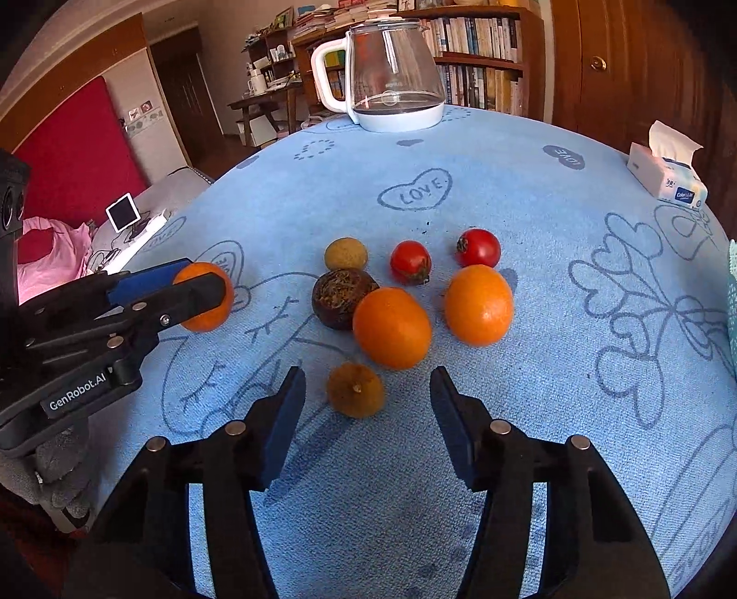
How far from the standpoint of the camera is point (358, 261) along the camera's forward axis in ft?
0.597

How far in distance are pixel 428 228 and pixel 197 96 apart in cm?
559.4

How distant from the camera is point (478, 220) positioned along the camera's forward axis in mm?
210

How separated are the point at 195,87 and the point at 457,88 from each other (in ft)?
16.172

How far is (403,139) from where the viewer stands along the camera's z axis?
32.9cm

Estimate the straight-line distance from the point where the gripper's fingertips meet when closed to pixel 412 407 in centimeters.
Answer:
2.6

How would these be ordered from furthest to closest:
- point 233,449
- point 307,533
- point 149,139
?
point 149,139, point 307,533, point 233,449

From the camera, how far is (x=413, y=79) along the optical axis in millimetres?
319

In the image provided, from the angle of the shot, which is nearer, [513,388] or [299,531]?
[299,531]

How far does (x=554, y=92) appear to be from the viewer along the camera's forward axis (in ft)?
2.564

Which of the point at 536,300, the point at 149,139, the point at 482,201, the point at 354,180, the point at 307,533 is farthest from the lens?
the point at 149,139

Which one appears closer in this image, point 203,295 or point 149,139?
point 203,295

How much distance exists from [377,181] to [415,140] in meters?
0.117

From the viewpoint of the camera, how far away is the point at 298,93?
1715mm

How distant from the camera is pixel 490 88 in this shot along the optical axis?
880 millimetres

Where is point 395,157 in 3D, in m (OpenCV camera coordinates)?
(0.035, -0.167, 0.298)

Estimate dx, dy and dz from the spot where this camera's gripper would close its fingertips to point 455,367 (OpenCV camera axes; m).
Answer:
(0.046, -0.002, 0.010)

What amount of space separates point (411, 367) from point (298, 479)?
7.7 centimetres

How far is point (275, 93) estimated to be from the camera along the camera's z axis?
1582 mm

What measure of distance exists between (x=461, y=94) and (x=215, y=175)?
8.204 ft

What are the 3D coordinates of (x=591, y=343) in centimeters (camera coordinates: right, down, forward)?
(13.5, 2.5, 12.8)

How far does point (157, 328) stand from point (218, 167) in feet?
11.145

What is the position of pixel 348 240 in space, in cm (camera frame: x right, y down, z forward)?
(-1.1, -4.1, 18.5)

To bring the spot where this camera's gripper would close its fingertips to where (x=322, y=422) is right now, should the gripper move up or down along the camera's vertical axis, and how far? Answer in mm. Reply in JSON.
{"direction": "down", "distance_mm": 23}

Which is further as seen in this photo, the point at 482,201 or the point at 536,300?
the point at 482,201

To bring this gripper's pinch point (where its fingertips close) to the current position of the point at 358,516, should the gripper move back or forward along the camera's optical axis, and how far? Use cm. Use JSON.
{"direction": "back", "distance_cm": 3.2}

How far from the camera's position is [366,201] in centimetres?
24.8
